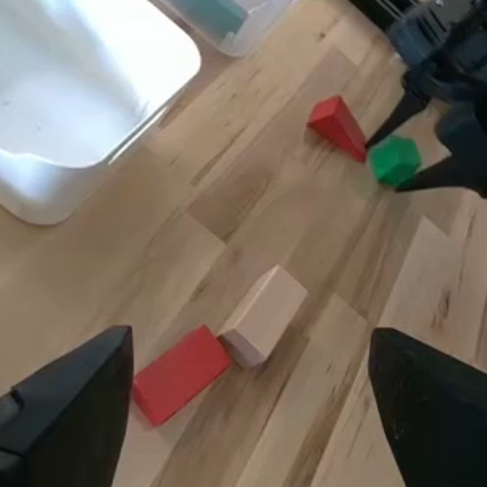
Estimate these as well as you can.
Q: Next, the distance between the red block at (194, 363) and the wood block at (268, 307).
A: 60 millimeters
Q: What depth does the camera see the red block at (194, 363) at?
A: 314 millimeters
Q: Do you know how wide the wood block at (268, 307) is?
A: 33 millimeters
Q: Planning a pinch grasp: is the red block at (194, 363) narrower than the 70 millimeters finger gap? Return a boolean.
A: true
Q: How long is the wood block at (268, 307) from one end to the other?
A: 65 millimeters
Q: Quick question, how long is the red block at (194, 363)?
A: 63 millimeters
